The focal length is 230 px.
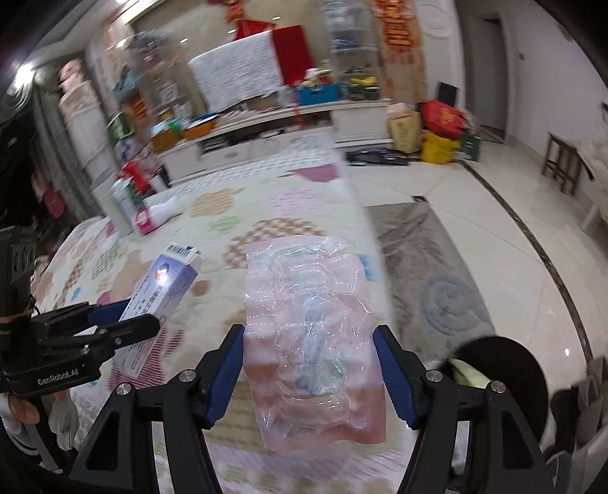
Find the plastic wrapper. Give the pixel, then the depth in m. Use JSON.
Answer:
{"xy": [311, 338], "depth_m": 0.105}

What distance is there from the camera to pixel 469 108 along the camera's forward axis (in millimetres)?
2169

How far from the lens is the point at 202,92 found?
1466 mm

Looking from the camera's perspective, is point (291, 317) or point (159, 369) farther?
point (159, 369)

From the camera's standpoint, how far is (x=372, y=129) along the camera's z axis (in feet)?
4.687

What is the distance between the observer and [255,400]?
96mm

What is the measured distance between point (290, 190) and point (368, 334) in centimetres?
32.6

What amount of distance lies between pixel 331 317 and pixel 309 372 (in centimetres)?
2.9

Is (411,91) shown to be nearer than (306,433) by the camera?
No

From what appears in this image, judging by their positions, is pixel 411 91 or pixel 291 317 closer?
pixel 291 317

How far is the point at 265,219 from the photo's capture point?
1.090 feet

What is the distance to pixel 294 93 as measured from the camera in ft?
4.374

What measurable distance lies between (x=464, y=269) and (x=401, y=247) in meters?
0.285

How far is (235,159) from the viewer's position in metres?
1.652

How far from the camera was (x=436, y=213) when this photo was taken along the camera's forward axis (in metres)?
1.039

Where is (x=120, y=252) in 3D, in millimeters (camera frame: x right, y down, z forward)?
(-396, -39, 386)

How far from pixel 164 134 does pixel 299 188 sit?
180.9 cm

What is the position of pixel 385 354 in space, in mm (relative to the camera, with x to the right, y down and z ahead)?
(34, 36, 92)
